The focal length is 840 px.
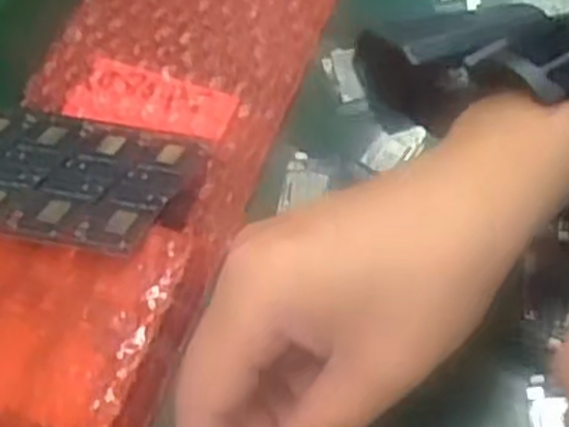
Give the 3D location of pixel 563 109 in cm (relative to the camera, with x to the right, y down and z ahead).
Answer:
(8.2, -3.1, 24.2)

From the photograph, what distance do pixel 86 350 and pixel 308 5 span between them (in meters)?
0.190

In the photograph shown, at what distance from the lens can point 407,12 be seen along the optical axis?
0.387 m

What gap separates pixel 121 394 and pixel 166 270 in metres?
0.047

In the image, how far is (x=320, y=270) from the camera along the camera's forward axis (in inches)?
9.00

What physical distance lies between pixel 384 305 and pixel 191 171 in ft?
0.472

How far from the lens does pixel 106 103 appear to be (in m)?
0.380

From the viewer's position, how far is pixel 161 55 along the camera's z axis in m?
0.390

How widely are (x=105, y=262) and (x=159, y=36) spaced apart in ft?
0.435

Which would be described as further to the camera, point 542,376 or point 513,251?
point 542,376

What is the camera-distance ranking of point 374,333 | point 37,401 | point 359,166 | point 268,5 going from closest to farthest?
point 374,333 < point 37,401 < point 359,166 < point 268,5

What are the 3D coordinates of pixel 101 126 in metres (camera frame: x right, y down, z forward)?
(-0.075, -0.035, 0.371)

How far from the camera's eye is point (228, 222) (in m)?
0.340

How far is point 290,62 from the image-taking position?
37.8 cm

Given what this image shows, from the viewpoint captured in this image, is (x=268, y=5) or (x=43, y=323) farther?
(x=268, y=5)

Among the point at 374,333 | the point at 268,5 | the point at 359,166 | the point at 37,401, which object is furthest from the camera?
the point at 268,5

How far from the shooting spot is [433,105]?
0.950 feet

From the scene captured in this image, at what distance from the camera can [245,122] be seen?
0.365 metres

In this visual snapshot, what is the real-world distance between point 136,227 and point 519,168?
14.0cm

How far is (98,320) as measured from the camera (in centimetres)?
29.8

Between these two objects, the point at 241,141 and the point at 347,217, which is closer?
the point at 347,217

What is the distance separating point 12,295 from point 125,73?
124mm

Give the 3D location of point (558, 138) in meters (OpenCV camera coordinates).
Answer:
(0.080, -0.022, 0.240)
